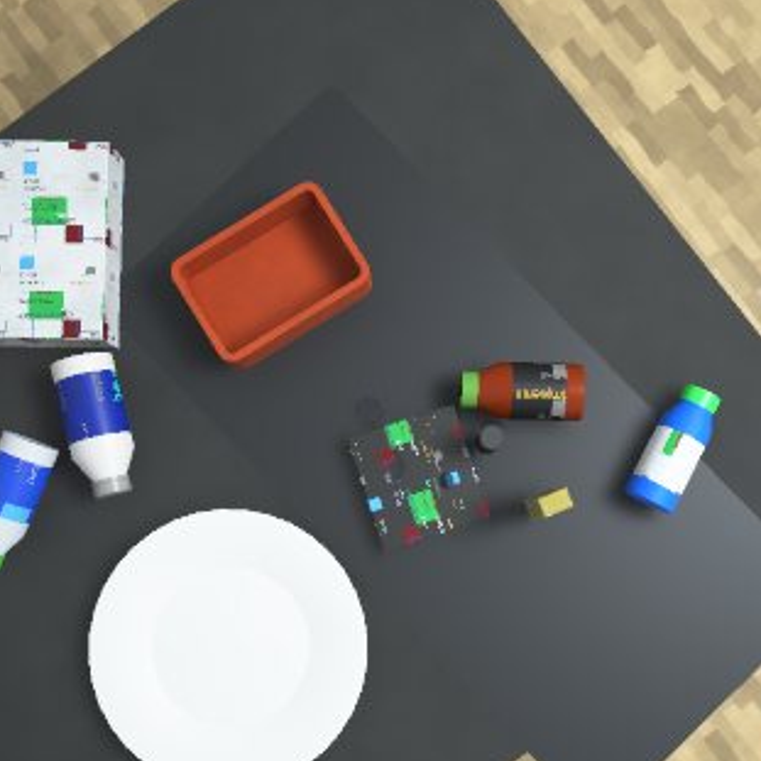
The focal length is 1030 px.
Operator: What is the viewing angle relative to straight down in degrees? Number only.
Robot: 8
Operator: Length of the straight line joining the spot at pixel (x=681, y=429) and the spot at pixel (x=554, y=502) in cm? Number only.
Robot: 13.7
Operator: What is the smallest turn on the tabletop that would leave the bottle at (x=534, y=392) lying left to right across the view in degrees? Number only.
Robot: 2
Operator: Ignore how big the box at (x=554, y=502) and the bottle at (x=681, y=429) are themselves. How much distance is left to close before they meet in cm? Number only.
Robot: 5.6
